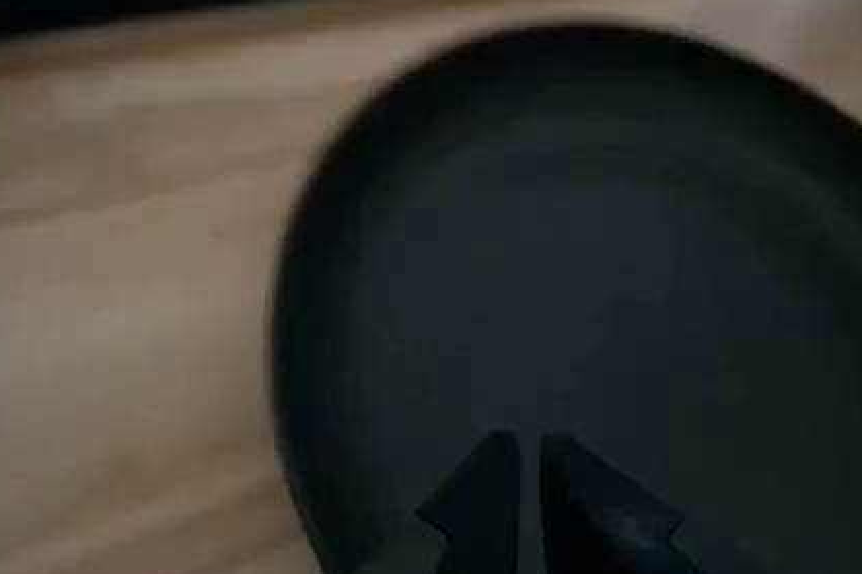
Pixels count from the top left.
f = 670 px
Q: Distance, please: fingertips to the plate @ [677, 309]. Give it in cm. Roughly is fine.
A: 14 cm.
